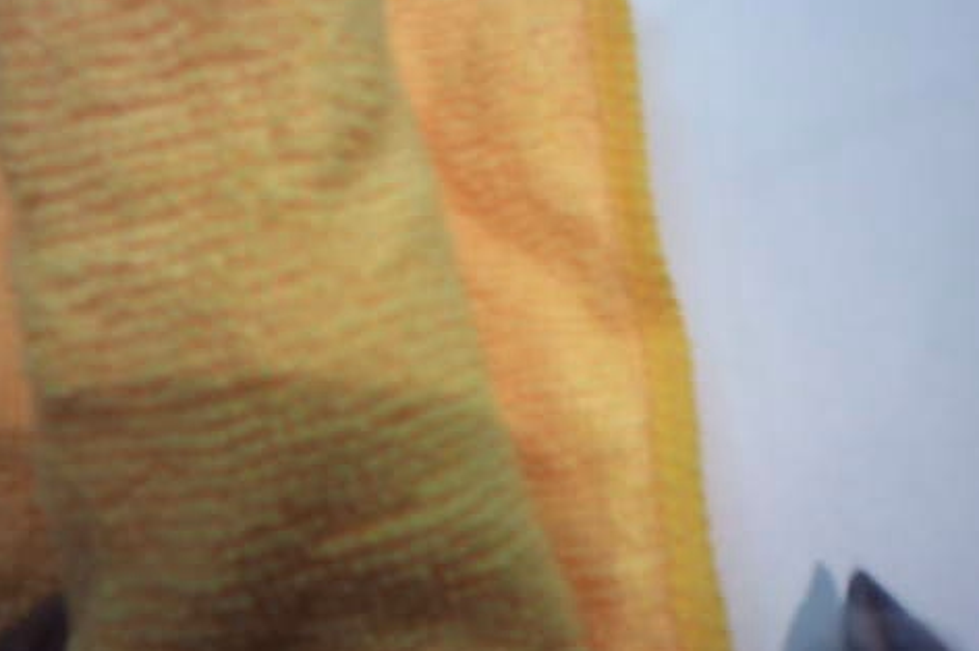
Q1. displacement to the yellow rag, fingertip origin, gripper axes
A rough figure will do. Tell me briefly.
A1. The move is 0.01 metres left, 0.02 metres up and 0.01 metres back.

